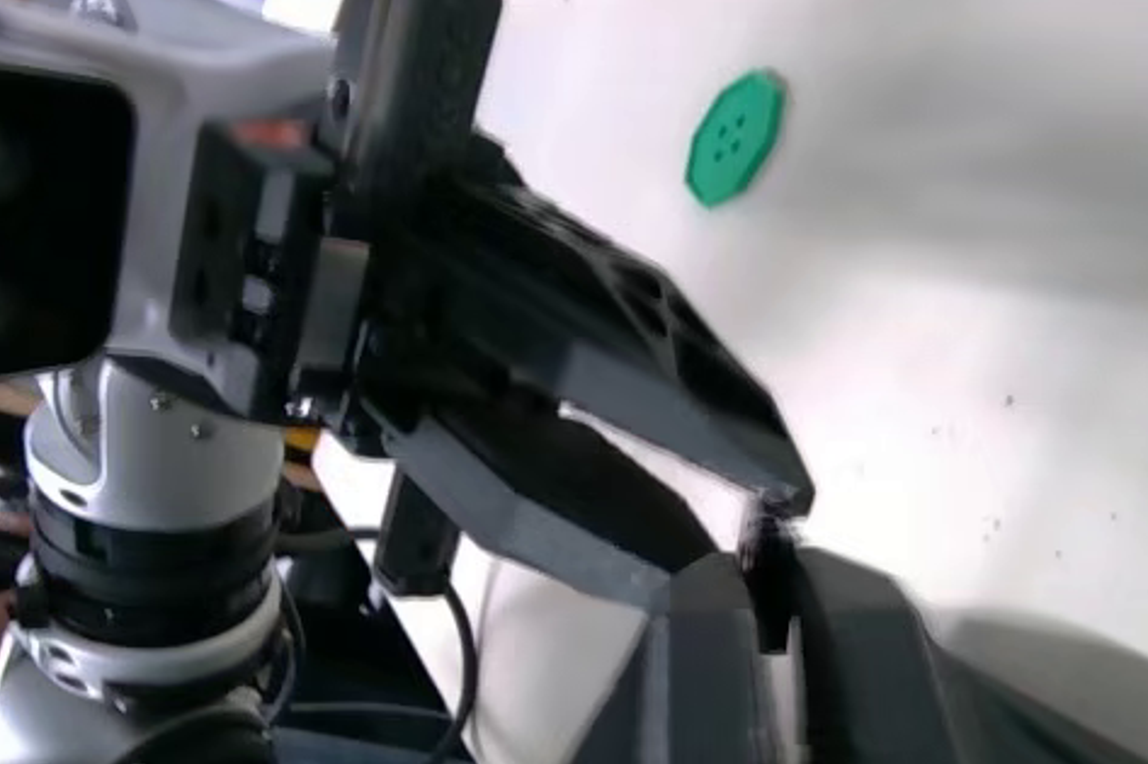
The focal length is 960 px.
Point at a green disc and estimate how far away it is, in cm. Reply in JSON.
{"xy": [736, 139], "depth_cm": 31.2}
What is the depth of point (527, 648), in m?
0.357
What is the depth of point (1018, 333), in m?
0.211
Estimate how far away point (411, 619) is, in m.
0.468
